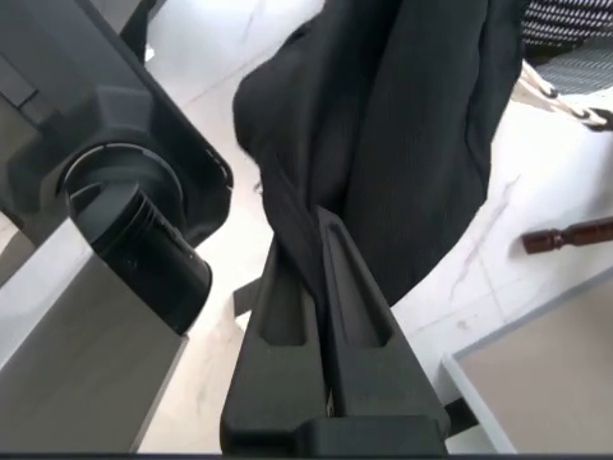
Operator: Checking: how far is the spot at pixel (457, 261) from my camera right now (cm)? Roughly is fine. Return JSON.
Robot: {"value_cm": 105}
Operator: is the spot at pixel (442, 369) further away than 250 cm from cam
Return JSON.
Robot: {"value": false}
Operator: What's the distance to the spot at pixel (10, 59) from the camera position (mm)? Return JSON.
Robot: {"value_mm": 252}
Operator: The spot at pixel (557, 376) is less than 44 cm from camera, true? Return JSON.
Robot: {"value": false}
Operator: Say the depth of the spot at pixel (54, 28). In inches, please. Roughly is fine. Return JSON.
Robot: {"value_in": 10}
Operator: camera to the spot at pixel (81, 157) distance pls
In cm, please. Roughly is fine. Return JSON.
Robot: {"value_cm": 28}
